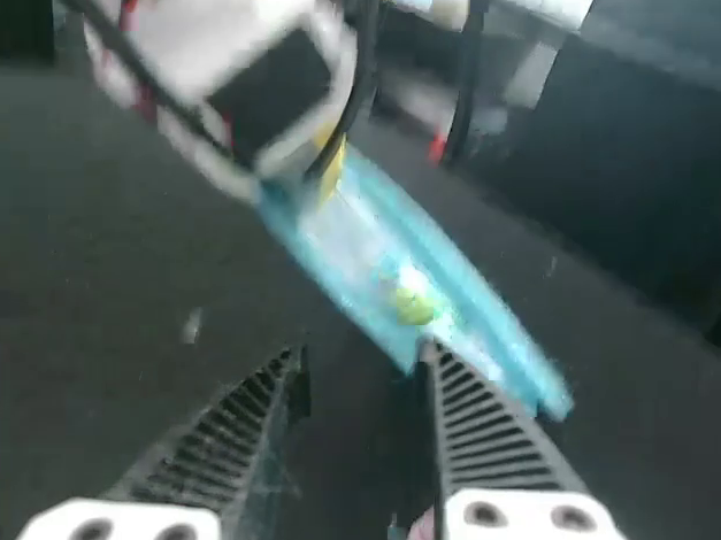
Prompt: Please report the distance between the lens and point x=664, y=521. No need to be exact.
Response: It's 26 cm away.

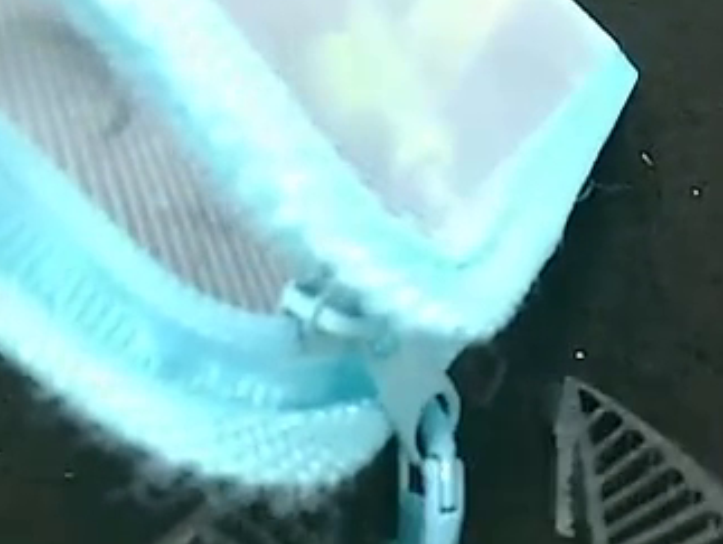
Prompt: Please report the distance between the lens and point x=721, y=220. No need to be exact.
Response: It's 25 cm away.

